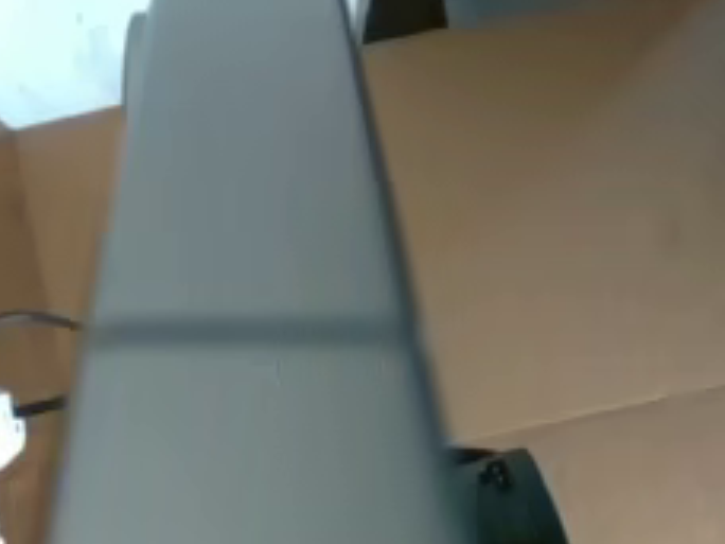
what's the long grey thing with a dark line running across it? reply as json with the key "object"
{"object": "a long, smooth grey panel or bar, exact item unclear"}
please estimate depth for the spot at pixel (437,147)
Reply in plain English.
The range from the camera to the spot at pixel (437,147) is 1.122 m.
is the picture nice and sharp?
no, it's pretty blurry and lacks fine detail.
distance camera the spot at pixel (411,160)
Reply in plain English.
The spot at pixel (411,160) appears at a camera distance of 1.120 m.
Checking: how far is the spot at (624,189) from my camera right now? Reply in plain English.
The spot at (624,189) appears at a camera distance of 1.112 m.
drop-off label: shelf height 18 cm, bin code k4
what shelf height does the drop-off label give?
the label gives a shelf height of 18 cm.
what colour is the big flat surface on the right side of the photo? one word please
brown
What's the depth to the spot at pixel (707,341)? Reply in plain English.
The distance from the camera to the spot at pixel (707,341) is 1.082 m.
